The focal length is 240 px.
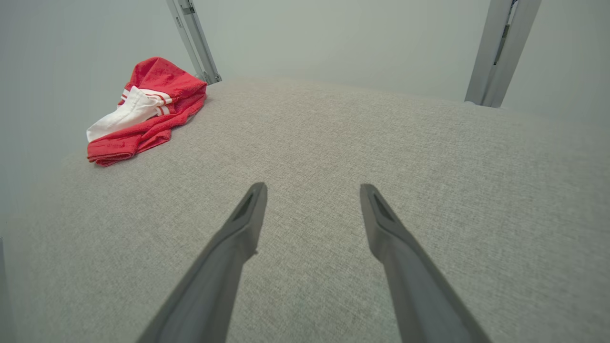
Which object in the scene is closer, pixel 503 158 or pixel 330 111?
pixel 503 158

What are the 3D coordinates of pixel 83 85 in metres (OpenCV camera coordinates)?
(-0.706, -0.274, 0.727)

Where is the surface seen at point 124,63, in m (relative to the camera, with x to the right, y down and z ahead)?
(-0.623, -0.371, 0.798)

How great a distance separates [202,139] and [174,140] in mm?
49

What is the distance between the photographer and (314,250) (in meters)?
0.161

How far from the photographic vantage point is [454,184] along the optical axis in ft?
0.600

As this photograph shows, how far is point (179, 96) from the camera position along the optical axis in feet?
1.204

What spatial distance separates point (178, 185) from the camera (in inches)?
9.63

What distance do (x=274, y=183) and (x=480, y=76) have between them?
1.760 ft

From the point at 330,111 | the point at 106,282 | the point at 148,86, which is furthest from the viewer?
the point at 148,86

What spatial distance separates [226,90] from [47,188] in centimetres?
30.7

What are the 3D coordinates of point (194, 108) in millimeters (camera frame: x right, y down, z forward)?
(-176, -99, 377)

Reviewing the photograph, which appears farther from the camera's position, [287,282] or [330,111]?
[330,111]

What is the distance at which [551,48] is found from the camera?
15.87 inches

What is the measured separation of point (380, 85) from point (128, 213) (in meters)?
0.622

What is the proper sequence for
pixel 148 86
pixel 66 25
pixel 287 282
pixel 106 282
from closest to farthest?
pixel 287 282, pixel 106 282, pixel 148 86, pixel 66 25

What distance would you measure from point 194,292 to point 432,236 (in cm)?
14.7

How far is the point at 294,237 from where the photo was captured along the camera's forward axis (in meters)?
0.172

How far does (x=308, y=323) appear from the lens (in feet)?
0.430

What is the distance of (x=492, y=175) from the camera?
18.5 centimetres

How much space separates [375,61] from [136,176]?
0.588 metres

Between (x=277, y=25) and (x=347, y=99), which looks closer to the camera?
(x=347, y=99)

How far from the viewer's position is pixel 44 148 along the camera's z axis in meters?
0.695
